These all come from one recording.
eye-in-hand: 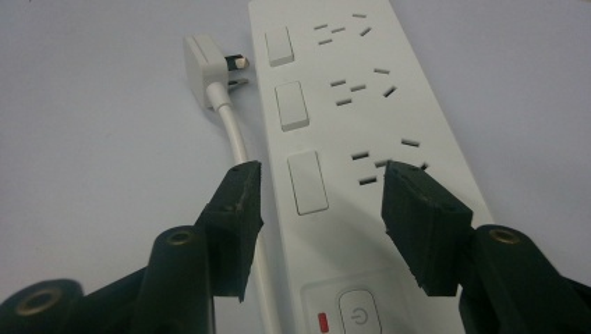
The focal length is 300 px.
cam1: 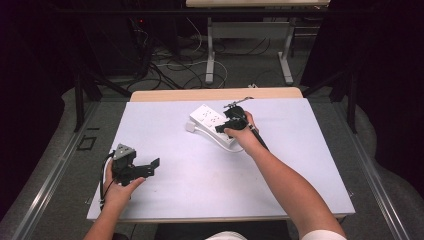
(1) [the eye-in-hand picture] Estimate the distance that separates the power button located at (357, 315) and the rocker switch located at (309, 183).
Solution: 5.7 centimetres
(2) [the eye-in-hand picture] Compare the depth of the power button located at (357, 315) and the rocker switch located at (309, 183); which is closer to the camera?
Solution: The power button
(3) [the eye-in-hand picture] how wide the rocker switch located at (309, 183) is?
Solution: 1.4 centimetres
